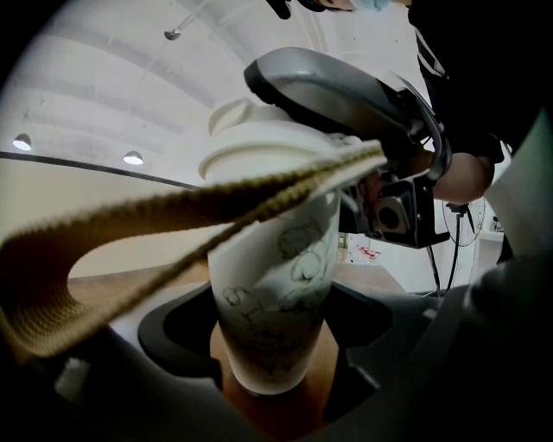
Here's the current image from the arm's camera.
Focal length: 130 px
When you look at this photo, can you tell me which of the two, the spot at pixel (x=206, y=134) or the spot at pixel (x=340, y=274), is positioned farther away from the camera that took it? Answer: The spot at pixel (x=206, y=134)
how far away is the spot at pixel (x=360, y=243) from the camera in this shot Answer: ~6.9 ft
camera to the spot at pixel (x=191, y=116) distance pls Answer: ~8.2 ft
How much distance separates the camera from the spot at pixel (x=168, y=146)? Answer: ~10.8 ft
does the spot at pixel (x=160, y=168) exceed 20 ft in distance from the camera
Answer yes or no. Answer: No
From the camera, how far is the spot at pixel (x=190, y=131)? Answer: ~9.1 ft
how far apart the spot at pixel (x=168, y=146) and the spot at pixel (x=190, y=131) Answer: ~4.4 ft
